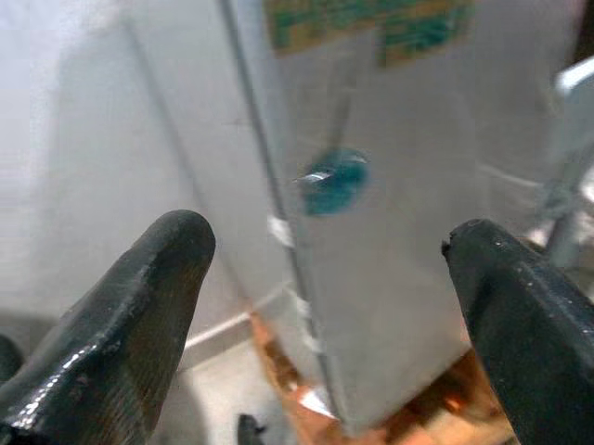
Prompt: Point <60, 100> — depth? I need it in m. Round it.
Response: Along the camera's viewing axis, point <60, 100> is 0.65 m out.

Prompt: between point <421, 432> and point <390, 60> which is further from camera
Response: Checking point <421, 432> against point <390, 60>, the farther from the camera turns out to be point <421, 432>.

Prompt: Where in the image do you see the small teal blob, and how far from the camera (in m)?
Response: <334, 171>, 0.35 m

